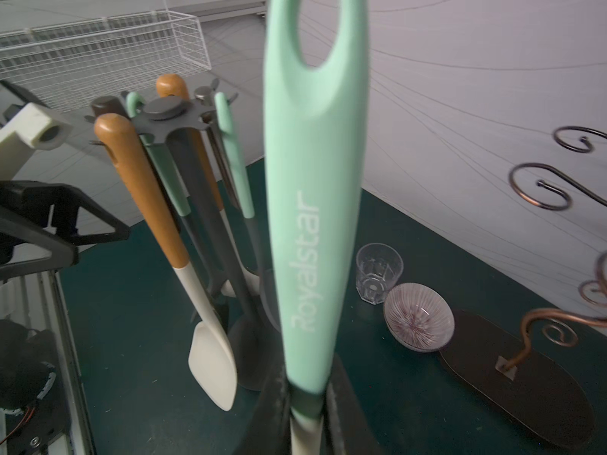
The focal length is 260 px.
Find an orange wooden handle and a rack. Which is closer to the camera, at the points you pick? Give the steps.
Orange wooden handle: pixel (116, 133), depth ≈ 14.8 cm
Rack: pixel (73, 60), depth ≈ 49.1 cm
Comparison: 14.8 < 49.1
Closer to the camera: orange wooden handle
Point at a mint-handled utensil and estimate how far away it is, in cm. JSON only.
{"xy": [308, 114], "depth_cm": 4.9}
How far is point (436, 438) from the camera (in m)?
0.372
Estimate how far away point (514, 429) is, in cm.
37.5
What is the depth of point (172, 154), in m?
0.185
